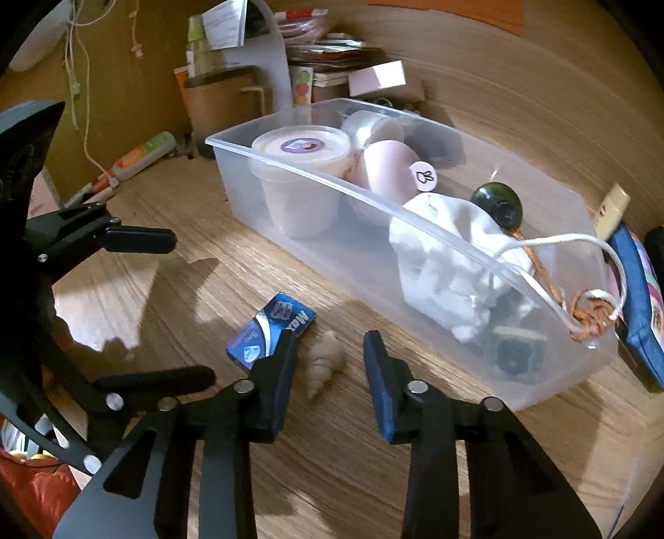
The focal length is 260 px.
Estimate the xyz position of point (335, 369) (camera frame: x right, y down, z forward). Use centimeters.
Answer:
(0.4, 4.9, 12.8)

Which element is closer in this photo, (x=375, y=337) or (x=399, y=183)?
(x=375, y=337)

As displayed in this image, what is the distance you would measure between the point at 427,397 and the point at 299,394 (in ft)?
0.230

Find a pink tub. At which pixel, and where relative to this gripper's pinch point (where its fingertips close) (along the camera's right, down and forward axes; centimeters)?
[301, 149], offset (-1.8, -11.6, 1.9)

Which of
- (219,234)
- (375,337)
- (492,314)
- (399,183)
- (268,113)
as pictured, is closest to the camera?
(492,314)

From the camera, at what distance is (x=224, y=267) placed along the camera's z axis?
17.1 centimetres

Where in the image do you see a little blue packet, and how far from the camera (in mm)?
[272, 330], 132 mm

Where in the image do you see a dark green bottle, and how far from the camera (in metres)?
(498, 203), 0.120 metres

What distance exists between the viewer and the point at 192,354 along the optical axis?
128 mm

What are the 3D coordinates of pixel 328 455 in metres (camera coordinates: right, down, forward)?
(0.000, 0.084, 0.099)

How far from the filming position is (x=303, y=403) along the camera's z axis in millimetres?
116

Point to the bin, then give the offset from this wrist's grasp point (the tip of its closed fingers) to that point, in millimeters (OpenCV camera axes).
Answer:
[316,178], offset (-6, -79, -23)

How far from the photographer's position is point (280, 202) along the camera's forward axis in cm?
14.2

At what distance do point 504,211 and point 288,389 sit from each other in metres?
0.139

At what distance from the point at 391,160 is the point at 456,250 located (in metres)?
0.095

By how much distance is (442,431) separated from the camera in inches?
2.19

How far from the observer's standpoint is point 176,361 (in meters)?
0.124

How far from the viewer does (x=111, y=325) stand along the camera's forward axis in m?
0.134

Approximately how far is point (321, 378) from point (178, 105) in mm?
463

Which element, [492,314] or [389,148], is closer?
[492,314]

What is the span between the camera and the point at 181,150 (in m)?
0.298
